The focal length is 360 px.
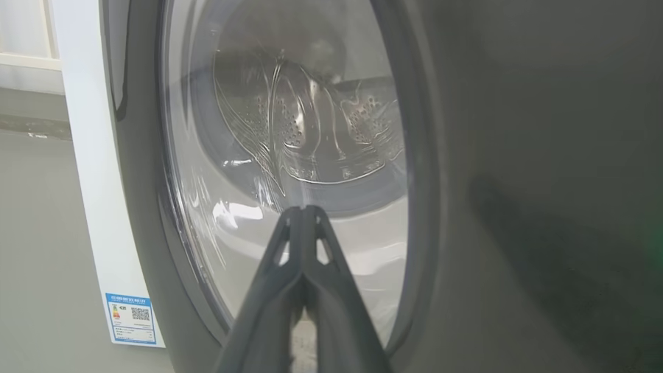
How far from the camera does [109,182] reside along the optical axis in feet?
1.37

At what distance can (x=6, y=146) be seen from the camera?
99.9 cm

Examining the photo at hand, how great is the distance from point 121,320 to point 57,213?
45.3 centimetres

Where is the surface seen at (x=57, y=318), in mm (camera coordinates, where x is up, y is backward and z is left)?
(-228, -610, 469)

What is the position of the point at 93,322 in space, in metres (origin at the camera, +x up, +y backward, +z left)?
(-0.234, -0.617, 0.407)

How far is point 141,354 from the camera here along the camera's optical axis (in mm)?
589

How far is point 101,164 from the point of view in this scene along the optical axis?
0.41m

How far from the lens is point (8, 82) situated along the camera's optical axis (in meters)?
1.08

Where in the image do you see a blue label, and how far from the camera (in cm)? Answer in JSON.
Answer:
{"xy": [132, 320], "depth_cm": 54.6}

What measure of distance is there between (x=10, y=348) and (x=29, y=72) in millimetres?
939

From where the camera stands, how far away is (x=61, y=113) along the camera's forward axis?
106.7 centimetres

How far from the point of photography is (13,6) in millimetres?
907

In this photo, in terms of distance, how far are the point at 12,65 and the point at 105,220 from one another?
1039mm

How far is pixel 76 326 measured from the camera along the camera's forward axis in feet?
1.98
